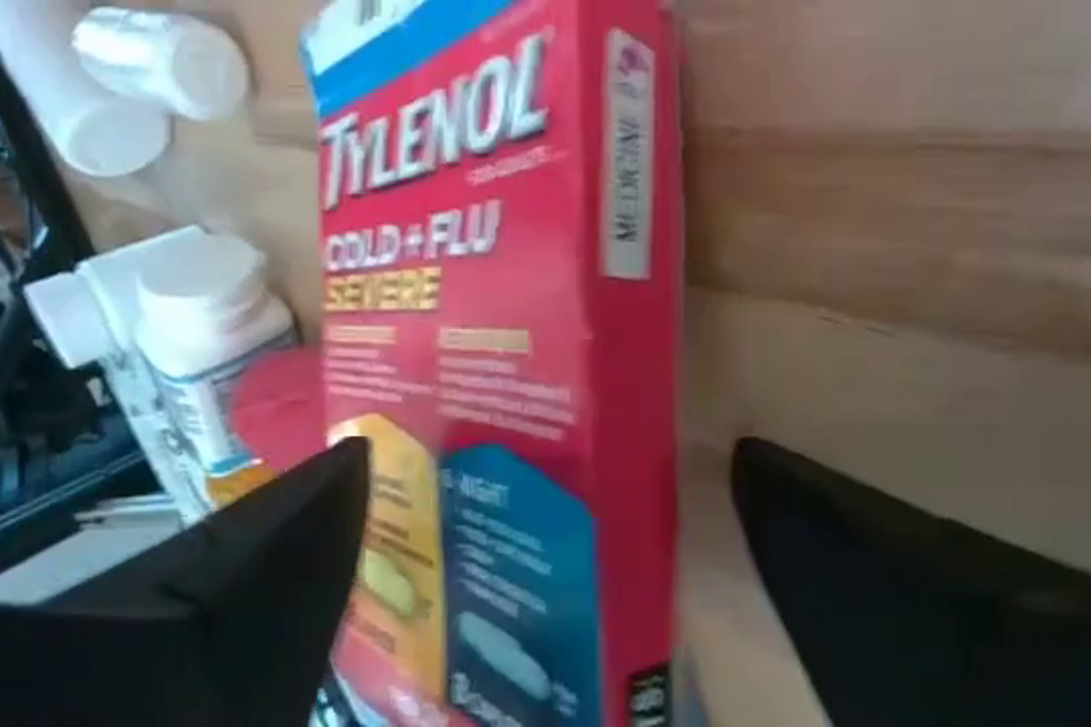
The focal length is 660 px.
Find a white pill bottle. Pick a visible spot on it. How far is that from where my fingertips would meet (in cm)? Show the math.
Where the fingertips would meet: pixel (573, 474), depth ~ 10.9 cm
White pill bottle: pixel (217, 322), depth ~ 21.8 cm
Forward = object depth - fingertip depth = 21.8 - 10.9 = 10.9 cm
Right of the fingertips ~ -10.7 cm
Down from the fingertips ~ -3.2 cm
Distance = sqrt(forward**2 + right**2 + down**2) = sqrt(10.9**2 + (-10.7)**2 + (-3.2)**2) = 15.6 cm
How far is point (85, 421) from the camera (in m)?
0.646
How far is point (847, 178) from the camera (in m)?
0.079
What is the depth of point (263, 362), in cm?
21.8
